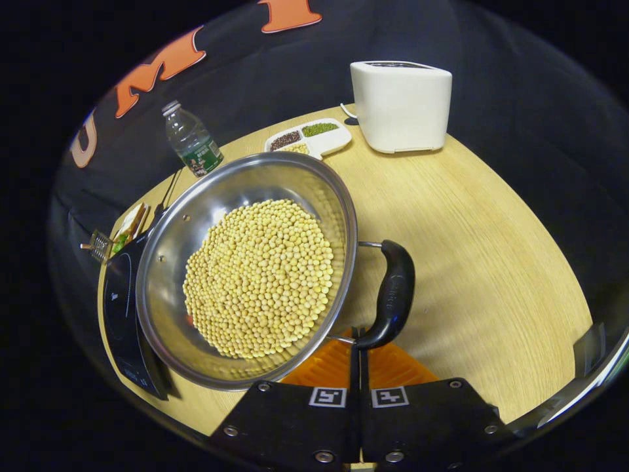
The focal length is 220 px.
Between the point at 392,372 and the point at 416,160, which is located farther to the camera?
the point at 416,160

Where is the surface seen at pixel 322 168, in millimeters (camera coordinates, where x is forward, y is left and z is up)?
(180, -5, 68)

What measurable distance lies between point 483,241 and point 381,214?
119mm

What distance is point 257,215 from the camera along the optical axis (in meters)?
0.249

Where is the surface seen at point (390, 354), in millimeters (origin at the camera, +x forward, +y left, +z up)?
(90, -38, -73)

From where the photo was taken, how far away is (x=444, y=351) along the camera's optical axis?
0.124 metres

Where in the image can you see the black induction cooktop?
(119,308)

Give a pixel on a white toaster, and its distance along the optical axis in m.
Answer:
[402,105], 0.196 m

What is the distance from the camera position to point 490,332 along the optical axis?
11.5cm

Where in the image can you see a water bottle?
(192, 141)

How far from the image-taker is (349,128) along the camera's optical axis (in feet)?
1.194

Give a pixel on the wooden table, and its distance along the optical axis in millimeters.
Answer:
(486, 262), 151 millimeters

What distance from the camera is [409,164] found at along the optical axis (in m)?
0.256

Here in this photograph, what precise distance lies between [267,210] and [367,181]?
134mm

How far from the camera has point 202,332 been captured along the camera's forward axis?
187 millimetres

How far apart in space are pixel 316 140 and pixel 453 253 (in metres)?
0.301

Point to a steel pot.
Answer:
[250, 275]

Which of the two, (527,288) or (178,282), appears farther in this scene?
(178,282)

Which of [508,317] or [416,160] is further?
[416,160]

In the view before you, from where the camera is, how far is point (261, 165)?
23.5 centimetres

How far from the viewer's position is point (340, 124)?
35.4cm

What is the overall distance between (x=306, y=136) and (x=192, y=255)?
0.304 meters
